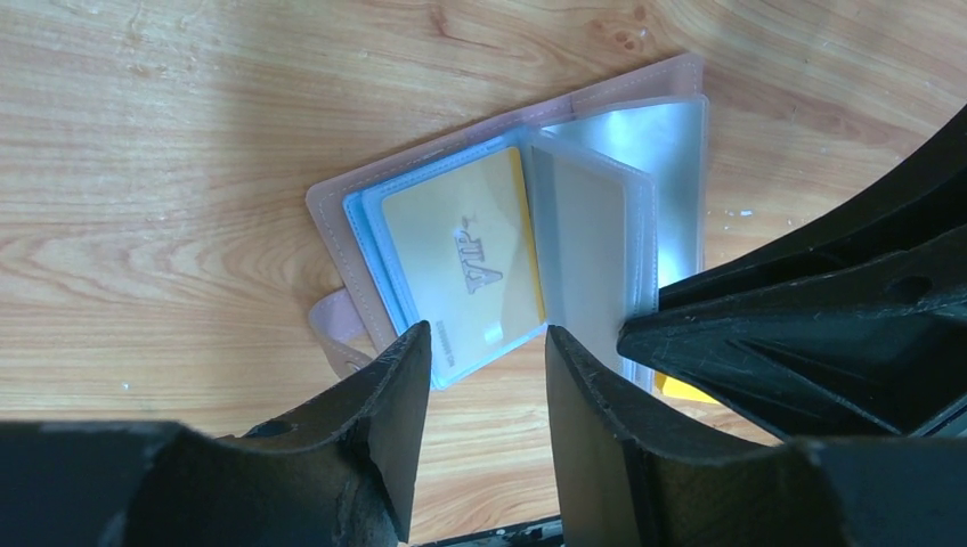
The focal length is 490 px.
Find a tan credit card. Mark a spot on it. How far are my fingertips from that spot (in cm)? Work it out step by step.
Where the fingertips would meet: at (487, 336), depth ≈ 14.9 cm
Tan credit card: at (457, 217), depth ≈ 18.1 cm
Ahead = object depth - fingertip depth = 18.1 - 14.9 = 3.2 cm
Right of the fingertips ≈ -1.1 cm
Down from the fingertips ≈ -4.0 cm
Total distance = sqrt(ahead^2 + right^2 + down^2) = sqrt(3.2^2 + (-1.1)^2 + (-4.0)^2) = 5.2 cm
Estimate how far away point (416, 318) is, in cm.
19.1
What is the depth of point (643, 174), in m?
0.141
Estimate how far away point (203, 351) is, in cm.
17.5
